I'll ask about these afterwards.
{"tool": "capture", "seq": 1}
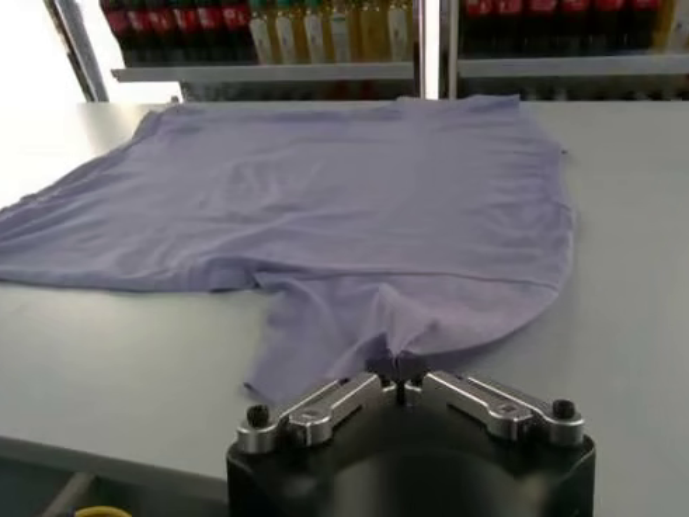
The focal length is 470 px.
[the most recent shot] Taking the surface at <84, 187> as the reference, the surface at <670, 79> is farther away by 59.1 centimetres.
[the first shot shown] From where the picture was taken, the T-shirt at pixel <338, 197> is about 46.1 centimetres away.
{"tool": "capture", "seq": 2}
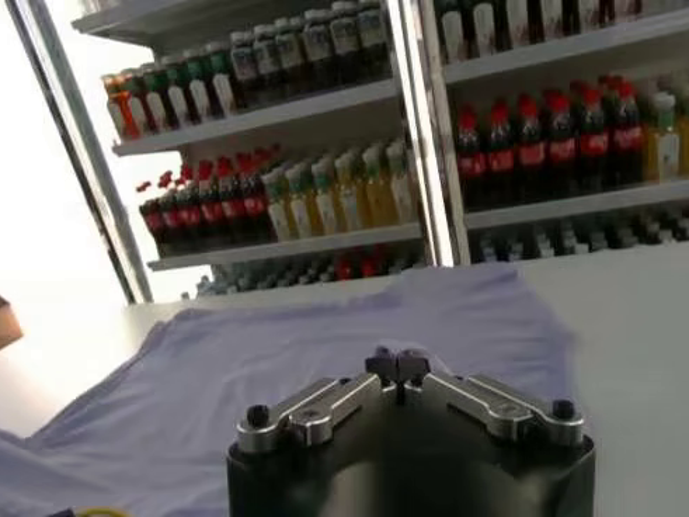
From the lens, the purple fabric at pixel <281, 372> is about 51.6 centimetres away.
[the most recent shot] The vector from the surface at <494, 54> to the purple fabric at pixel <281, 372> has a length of 91.3 centimetres.
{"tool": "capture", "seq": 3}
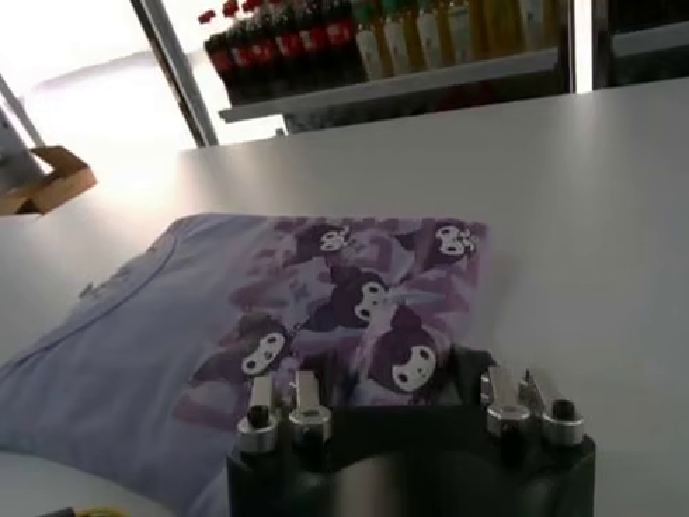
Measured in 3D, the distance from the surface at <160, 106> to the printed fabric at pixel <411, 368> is 237.6 centimetres.
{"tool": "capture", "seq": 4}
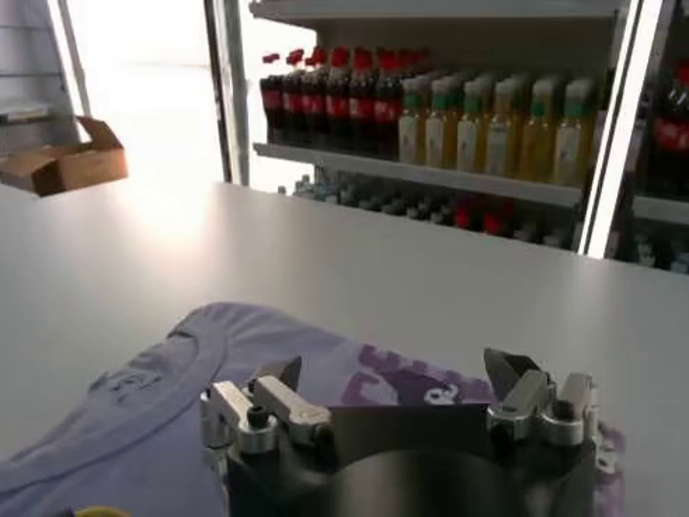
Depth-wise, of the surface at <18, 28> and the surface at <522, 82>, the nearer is the surface at <522, 82>.
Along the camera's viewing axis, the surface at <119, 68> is 254.5 centimetres out.
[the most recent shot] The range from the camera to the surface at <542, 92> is 91.9 centimetres.
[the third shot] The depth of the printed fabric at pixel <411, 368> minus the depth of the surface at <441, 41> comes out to -78.6 centimetres.
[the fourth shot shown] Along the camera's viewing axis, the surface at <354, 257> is 47.7 centimetres out.
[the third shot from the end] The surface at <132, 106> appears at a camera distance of 138.4 centimetres.
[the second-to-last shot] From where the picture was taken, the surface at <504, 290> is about 25.9 centimetres away.
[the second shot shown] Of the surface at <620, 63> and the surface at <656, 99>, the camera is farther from the surface at <620, 63>.
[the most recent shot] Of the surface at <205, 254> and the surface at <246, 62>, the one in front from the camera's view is the surface at <205, 254>.
